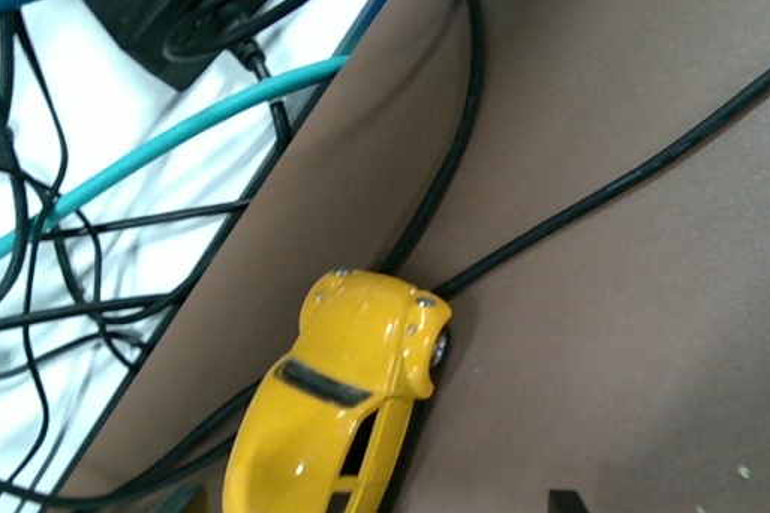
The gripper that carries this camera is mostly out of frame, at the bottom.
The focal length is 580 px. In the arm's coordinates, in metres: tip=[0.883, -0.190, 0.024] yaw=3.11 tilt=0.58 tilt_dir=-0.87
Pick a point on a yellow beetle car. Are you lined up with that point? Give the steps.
Yellow beetle car: pixel (333, 422)
Spot straight below the gripper: (418, 498)
Offset right in the picture ≈ -0.008 m
Offset up in the picture ≈ 0.021 m
Picture right, in the arm's axes = (cos(yaw), sin(yaw)) = (cos(3.11), sin(3.11)) = (-1.000, 0.032)
Picture up, in the arm's axes = (-sin(yaw), cos(yaw)) = (-0.032, -1.000)
Move = offset right · picture right + offset up · picture up = -0.008 · (-1.000, 0.032) + 0.021 · (-0.032, -1.000) = (0.007, -0.021) m
Goal = tip + move = (0.883, -0.190) + (0.007, -0.021) = (0.890, -0.211) m
Length of the move = √(0.007² + (-0.021)²) = 0.022 m
Lined up (within 0.02 m)? 0.022 ≥ 0.02, so no
